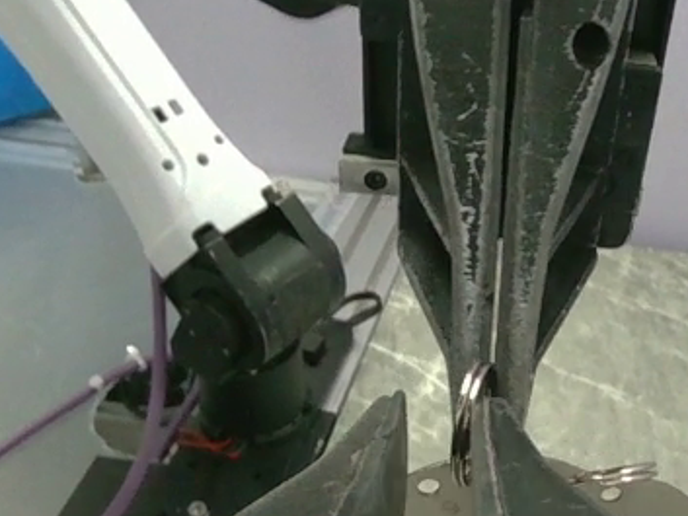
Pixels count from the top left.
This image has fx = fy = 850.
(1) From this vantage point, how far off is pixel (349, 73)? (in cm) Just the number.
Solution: 73.2
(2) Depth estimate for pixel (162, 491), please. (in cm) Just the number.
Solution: 49.1
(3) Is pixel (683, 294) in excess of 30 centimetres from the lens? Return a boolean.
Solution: True
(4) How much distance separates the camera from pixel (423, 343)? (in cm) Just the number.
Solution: 60.3
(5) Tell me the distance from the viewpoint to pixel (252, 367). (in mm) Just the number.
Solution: 458
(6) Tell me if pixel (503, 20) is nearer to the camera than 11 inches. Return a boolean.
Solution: True
